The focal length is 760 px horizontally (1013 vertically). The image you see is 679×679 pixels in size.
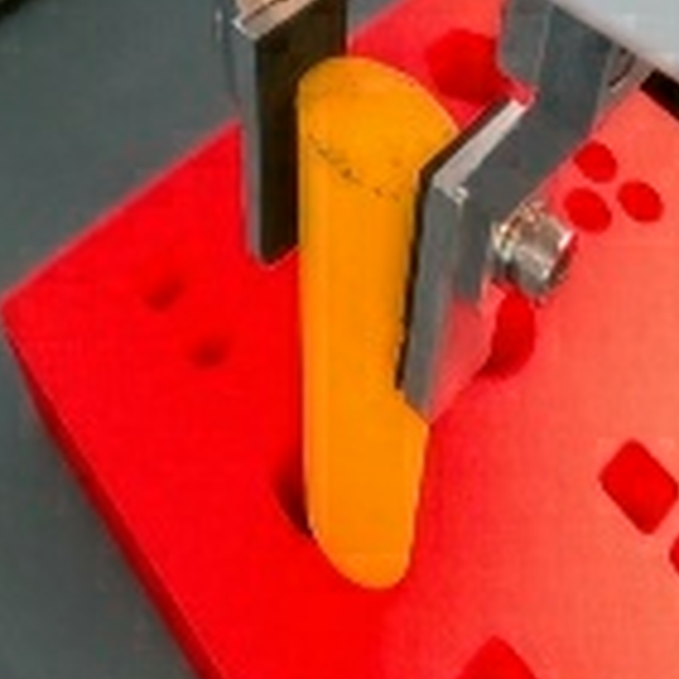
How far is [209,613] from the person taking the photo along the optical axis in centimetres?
19.8

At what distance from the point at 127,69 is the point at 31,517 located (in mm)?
184

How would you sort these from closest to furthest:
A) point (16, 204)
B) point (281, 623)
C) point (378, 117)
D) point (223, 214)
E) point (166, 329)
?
1. point (378, 117)
2. point (281, 623)
3. point (166, 329)
4. point (223, 214)
5. point (16, 204)

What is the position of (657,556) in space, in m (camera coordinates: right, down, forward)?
(0.089, 0.046, 0.210)

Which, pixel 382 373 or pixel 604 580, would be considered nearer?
pixel 382 373

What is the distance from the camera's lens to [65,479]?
26.9cm

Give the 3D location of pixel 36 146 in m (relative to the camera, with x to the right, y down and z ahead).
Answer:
(-0.139, -0.066, 0.348)

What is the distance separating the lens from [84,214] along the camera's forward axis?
1.083ft

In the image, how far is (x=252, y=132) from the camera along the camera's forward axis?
0.455 feet

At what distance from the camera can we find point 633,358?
24.2 cm

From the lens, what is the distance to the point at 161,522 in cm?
21.0

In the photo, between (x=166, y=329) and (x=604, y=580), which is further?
(x=166, y=329)

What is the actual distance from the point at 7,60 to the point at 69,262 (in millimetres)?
164

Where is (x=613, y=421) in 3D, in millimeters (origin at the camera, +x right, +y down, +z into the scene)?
(83, 19, 231)

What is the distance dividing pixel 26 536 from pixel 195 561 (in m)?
0.09

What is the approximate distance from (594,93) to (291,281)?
0.16m

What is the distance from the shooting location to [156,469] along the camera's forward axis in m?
0.22

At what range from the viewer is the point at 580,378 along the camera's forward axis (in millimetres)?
238

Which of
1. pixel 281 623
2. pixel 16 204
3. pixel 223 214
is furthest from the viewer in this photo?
pixel 16 204

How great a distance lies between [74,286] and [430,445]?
0.404 feet

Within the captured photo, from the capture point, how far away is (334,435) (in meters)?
0.16

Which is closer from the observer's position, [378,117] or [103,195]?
[378,117]

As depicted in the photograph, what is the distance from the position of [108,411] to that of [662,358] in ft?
0.57
